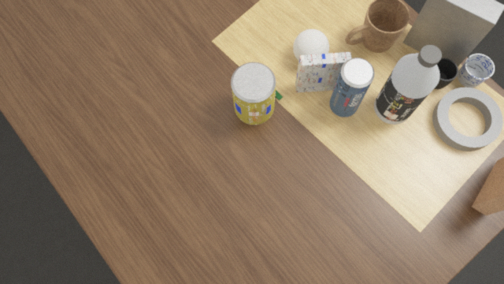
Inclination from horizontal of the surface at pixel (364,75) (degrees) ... 0
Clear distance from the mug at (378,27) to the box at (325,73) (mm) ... 59
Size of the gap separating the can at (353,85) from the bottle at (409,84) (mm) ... 30
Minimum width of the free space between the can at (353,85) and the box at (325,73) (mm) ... 5
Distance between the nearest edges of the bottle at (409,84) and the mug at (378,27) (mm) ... 73
